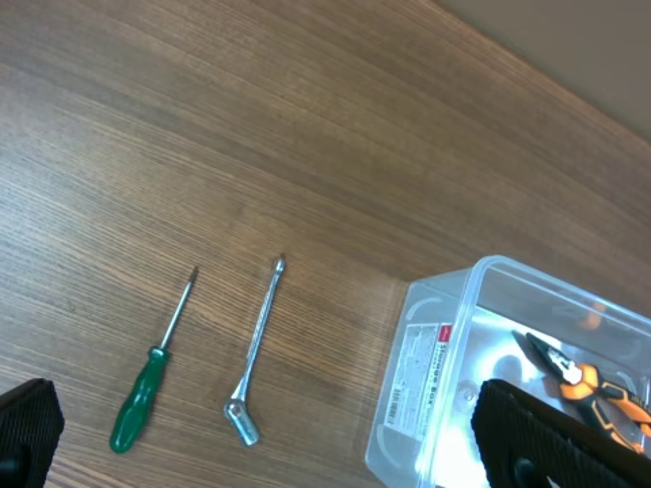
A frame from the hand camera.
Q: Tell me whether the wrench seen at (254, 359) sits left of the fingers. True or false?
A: True.
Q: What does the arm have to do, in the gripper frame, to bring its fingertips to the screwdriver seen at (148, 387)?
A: Left: 8.6 centimetres, then down: 15.5 centimetres, then forward: 16.5 centimetres.
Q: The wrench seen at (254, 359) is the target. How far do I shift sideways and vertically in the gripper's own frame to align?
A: Left: 1.2 centimetres, then down: 15.8 centimetres.
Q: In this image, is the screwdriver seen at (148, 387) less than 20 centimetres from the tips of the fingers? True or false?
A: False.
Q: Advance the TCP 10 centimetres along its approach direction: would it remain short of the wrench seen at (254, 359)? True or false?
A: True.
